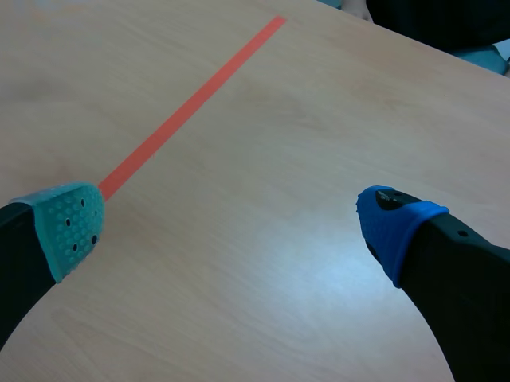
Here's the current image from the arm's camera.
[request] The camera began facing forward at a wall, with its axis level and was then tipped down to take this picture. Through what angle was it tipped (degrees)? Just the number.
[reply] 59
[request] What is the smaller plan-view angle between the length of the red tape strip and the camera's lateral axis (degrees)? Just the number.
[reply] 60
